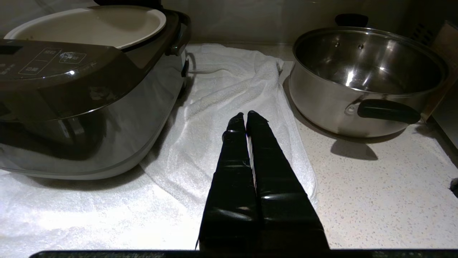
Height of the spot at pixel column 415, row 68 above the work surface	85 millimetres
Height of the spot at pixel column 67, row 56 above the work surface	205 millimetres
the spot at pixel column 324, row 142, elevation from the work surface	0 millimetres
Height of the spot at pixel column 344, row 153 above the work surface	0 millimetres
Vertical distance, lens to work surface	316 millimetres
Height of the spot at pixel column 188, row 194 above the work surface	17 millimetres
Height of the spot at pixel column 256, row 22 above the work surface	87 millimetres
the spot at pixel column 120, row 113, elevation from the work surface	140 millimetres
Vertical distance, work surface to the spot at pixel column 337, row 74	36 millimetres
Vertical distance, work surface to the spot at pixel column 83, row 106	167 millimetres
